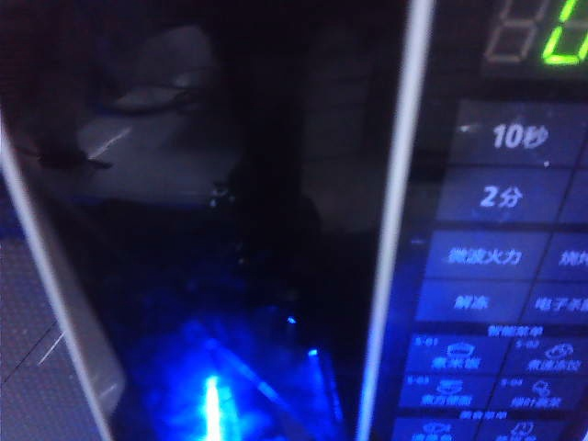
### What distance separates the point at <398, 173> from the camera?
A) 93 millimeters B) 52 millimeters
A

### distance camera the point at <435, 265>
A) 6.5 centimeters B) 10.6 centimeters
B

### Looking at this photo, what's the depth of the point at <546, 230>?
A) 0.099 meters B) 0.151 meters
A

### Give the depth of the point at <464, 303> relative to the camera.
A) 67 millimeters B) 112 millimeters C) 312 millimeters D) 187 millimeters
B

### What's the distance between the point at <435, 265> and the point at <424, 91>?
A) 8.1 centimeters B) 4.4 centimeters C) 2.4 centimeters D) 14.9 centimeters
B

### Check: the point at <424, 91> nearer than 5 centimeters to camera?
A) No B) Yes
A

